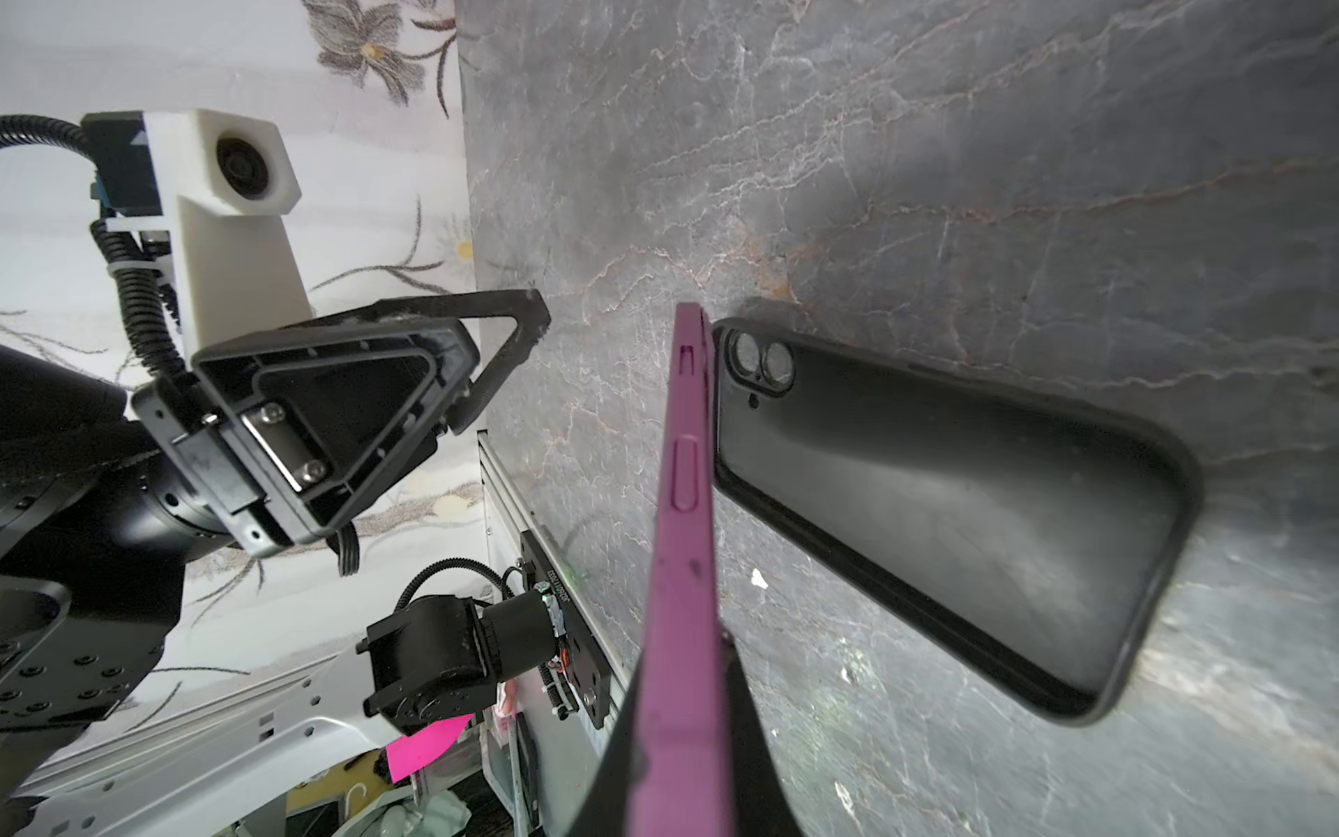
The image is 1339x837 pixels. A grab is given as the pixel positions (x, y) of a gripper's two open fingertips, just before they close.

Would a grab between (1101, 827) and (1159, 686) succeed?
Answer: No

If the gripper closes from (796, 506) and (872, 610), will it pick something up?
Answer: No

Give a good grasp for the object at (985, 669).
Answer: [[834, 592], [845, 528]]

